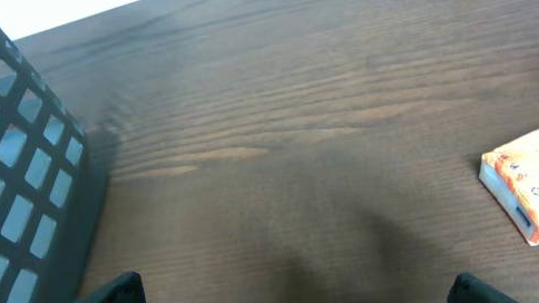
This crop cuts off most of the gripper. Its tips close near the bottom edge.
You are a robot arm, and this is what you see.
The straight-line distance between the gripper tips and the grey basket at <19, 183> is 0.198 metres.
